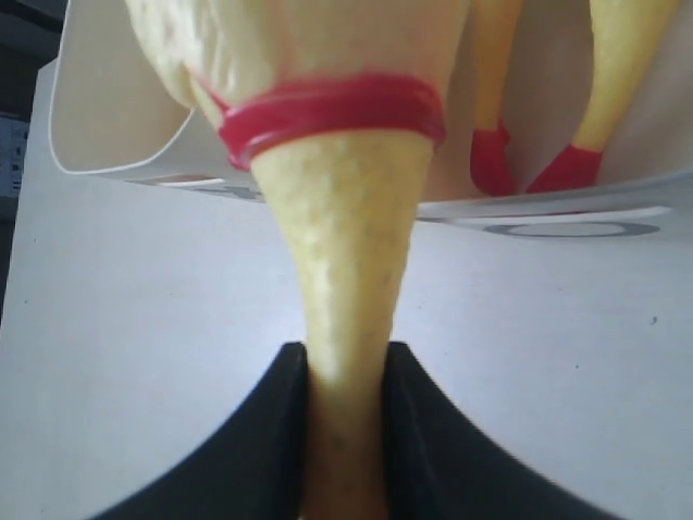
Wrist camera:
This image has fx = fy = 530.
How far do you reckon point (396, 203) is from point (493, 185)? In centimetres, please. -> 17.9 centimetres
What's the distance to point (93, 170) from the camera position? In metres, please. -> 0.317 metres
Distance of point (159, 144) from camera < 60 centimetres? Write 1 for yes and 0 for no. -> 1
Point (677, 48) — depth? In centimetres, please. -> 23.2 centimetres
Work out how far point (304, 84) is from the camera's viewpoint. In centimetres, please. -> 9.3 centimetres
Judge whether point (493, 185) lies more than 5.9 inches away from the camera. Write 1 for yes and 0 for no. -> 1
